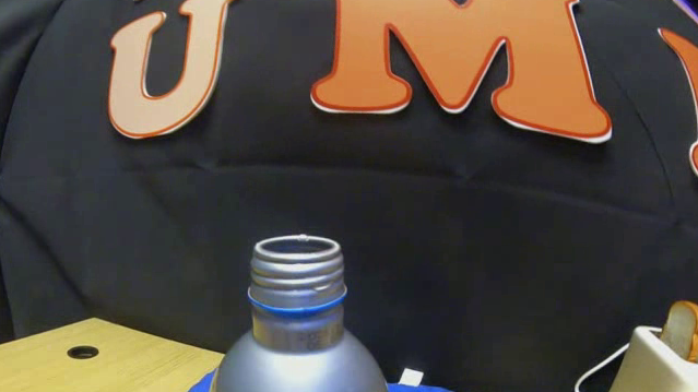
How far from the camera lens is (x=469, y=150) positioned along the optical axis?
374mm

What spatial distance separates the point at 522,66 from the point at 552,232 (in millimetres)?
217

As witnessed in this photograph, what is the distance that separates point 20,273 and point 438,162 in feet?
3.005

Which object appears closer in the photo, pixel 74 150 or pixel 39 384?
pixel 39 384

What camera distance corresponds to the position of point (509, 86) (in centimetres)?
35.7

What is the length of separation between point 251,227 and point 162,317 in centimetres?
24.6

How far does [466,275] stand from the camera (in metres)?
0.381

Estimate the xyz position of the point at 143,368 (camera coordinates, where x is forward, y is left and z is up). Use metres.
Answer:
(0.364, 0.277, -0.253)

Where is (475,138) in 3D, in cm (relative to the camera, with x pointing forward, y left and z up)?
(37.1, -13.9, 7.8)

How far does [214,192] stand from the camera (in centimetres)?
45.1

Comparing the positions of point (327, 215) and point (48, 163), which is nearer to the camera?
point (327, 215)

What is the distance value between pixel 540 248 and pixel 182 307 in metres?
0.506

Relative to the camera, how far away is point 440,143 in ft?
1.249

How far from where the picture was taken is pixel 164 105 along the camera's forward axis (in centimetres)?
46.9

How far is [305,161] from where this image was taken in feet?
1.373

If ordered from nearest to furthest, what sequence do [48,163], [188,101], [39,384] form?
[39,384] < [188,101] < [48,163]

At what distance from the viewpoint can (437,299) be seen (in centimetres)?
38.9

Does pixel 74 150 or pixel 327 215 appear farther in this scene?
pixel 74 150

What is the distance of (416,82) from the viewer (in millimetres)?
381

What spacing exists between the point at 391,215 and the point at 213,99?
29.2cm

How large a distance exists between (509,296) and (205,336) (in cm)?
43.5

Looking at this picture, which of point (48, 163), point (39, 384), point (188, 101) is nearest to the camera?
point (39, 384)

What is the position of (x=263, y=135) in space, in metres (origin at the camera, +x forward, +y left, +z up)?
(0.429, 0.102, 0.088)
